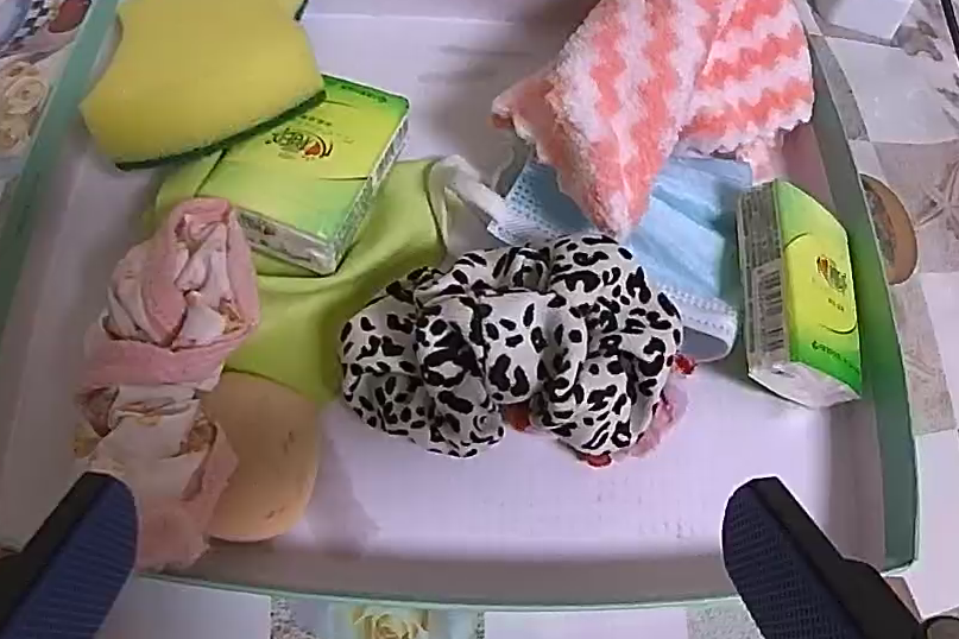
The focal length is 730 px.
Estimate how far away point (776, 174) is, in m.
0.262
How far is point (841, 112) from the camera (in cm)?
28.7
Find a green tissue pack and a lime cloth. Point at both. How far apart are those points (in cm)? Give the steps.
Green tissue pack: pixel (301, 179), depth: about 21.8 cm
Lime cloth: pixel (307, 309), depth: about 21.9 cm
Difference in the image plane: about 3.9 cm
Depth difference = 21.9 - 21.8 = 0.1 cm
Straight-line distance = sqrt(difference in the image plane^2 + depth difference^2) = sqrt(3.9^2 + 0.1^2) = 3.9 cm
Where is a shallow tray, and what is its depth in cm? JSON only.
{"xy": [518, 523], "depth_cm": 20.3}
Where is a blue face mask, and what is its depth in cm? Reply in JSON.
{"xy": [683, 239], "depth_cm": 22.2}
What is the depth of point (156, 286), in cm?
18.4
